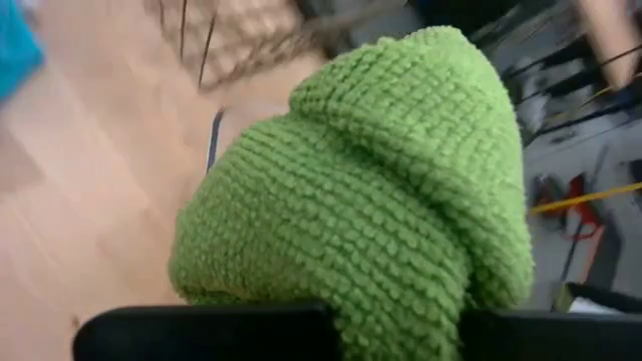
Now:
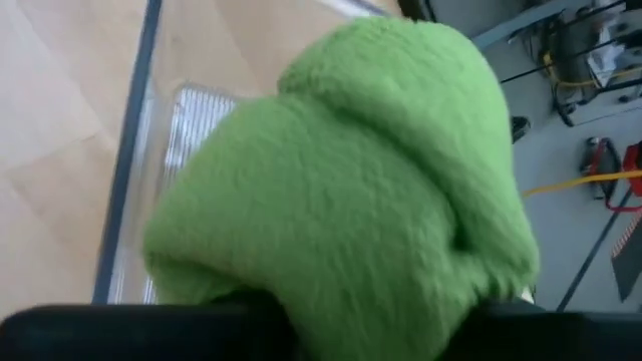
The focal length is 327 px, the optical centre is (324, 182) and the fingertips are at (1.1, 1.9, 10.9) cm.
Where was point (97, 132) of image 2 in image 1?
[150, 206]
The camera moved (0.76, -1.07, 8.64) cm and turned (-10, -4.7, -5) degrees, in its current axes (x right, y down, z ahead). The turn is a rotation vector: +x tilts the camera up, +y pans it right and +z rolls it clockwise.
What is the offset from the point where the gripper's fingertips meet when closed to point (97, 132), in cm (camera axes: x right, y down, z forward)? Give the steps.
Match in image 1: (150, 206)
Lens distortion: small
Without the rotation = (150, 206) rotated by (10, 4.7, 5) degrees = (183, 135)
Shift in x = 183 - 97 = 86 px
Pixels from centre = 183 - 324 = -141 px
Depth = (focal length × move right - pixels from centre × move ahead) / shift = (327 × 0.76 - (-141) × 8.64) / 86 = (248.52 - (-1218.24)) / 86 = 1466.76 / 86 = 17.1 cm
Right of the camera = (x - centre x) × depth / focal length = (97 - 324) × 17.1 / 327 = -11.9 cm
Down from the camera = (y - centre y) × depth / focal length = (132 - 182) × 17.1 / 327 = -2.6 cm
From the fingertips = (right, down, depth) - fingertips = (-11.9, -2.6, 17.1) - (1.1, 1.9, 10.9) = (-13.0, -4.5, 6.2) cm
Would the fingertips close on that exact spot? no
